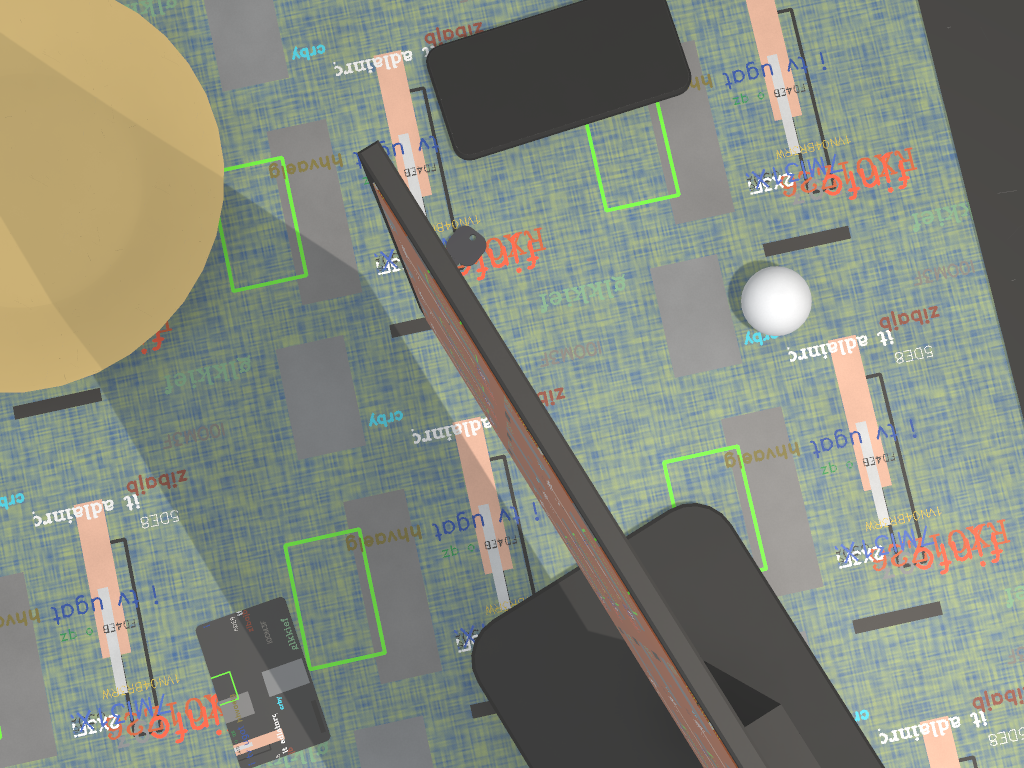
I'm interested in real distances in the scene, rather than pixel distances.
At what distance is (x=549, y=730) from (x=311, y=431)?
0.218 meters

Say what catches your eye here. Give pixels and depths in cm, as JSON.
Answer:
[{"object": "ball", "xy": [776, 301], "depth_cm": 91.5}, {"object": "key", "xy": [466, 246], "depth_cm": 95.5}]

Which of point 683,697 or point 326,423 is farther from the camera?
point 326,423

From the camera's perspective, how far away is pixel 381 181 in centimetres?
52.3

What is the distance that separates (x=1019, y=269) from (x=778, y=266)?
0.923 m

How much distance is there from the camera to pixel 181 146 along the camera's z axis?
95.1cm

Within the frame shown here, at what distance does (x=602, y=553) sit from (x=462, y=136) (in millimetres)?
481

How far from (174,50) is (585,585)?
0.389 metres

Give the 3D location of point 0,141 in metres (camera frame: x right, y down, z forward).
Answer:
(-0.301, -0.143, 0.962)

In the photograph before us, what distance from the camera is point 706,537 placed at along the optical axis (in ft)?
3.053

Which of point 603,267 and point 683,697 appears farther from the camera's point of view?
point 603,267

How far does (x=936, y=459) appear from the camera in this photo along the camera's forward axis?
0.945m

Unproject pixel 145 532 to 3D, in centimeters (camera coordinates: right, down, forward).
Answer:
(-21.1, 8.6, 94.2)

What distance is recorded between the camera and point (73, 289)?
3.126 ft

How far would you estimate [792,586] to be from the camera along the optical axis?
0.937 metres

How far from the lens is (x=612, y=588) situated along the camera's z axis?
60.5 cm

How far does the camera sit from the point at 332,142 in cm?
96.6
